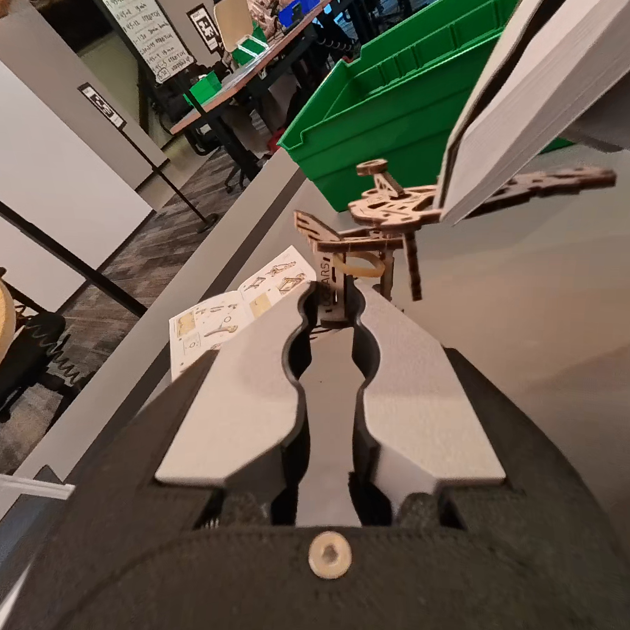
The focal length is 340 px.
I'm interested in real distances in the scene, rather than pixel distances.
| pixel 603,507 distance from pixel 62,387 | 203.2 cm. |
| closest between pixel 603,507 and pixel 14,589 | Pixel 603,507. |
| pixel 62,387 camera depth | 167.5 cm. |
